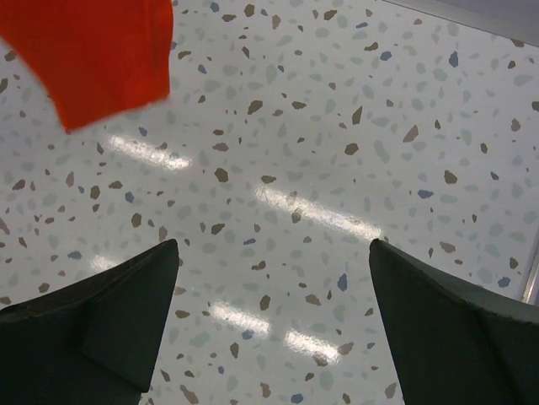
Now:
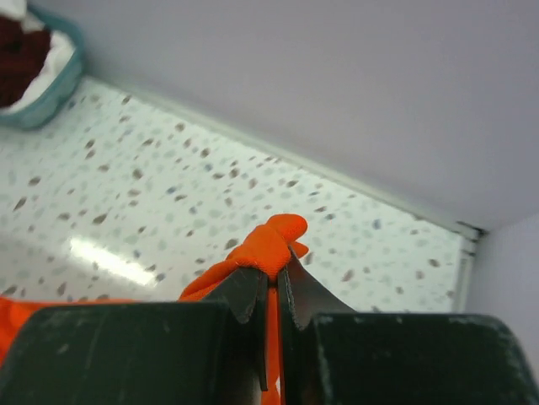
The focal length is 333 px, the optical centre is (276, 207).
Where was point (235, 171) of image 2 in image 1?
[250, 8]
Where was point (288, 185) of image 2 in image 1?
[326, 17]
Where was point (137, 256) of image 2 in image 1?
[144, 134]
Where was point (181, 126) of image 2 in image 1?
out of view
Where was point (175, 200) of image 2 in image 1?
[178, 58]
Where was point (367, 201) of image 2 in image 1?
[441, 26]
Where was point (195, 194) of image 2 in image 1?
[202, 47]
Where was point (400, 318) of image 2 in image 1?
on the gripper
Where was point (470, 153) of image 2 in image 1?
out of view
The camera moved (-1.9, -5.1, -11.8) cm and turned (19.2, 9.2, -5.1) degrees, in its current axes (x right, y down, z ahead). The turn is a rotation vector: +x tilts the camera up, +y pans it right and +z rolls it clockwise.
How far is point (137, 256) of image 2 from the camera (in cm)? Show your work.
In image 1: (144, 134)
Lens distortion: small
Corrected for the turn = (144, 134) rotated by (-19.2, -9.2, 5.1) degrees = (84, 231)
Disparity in x = 84 - 137 = -53 px
Pixels from centre = 84 - 276 = -192 px
Depth = (focal length × move right - pixels from centre × move ahead) / disparity = (333 × (-1.9) - (-192) × (-11.8)) / (-53) = (-632.7 - 2265.6) / (-53) = -2898.3 / (-53) = 54.7 cm
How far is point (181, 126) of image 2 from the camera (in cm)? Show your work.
In image 1: out of view, so can't triangulate
Depth by eye ≈ 65.8 cm
